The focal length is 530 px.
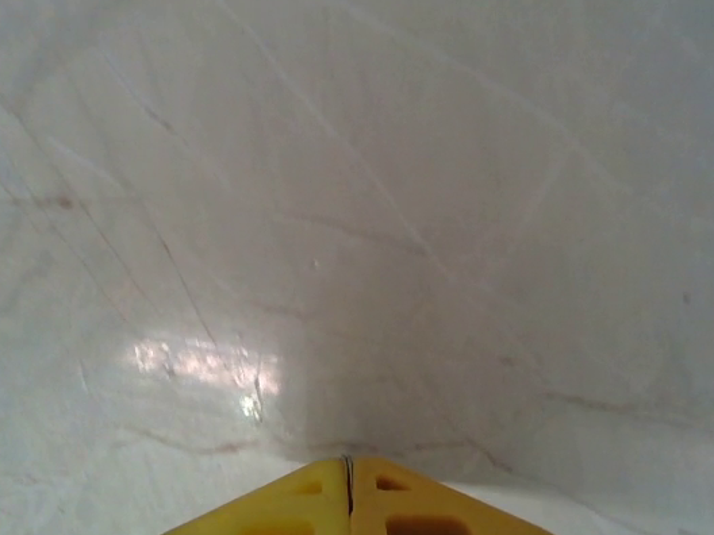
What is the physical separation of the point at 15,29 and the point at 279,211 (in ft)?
0.17

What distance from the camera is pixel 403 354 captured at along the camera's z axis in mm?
91

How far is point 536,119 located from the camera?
7.8cm

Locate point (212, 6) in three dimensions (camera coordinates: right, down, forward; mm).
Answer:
(-21, -39, 79)

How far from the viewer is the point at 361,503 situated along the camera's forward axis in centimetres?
7.2

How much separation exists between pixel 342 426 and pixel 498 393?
2.8 cm

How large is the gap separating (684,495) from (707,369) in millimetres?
24

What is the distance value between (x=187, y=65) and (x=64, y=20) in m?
0.02

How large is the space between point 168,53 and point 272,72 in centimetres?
1.7

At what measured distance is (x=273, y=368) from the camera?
0.311ft

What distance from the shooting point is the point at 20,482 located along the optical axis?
11.0cm

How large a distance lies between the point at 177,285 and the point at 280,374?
0.02 metres

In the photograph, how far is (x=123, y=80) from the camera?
0.08 metres

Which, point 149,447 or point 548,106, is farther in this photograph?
point 149,447

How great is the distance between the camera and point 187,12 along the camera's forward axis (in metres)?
0.08

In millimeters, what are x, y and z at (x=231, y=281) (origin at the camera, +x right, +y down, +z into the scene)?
(-22, 2, 91)

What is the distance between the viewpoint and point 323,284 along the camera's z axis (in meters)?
0.09

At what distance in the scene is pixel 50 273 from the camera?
0.310 ft

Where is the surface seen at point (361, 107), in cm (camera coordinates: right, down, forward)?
(0.1, -2.4, 8.0)

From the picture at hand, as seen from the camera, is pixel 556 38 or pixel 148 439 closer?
pixel 556 38
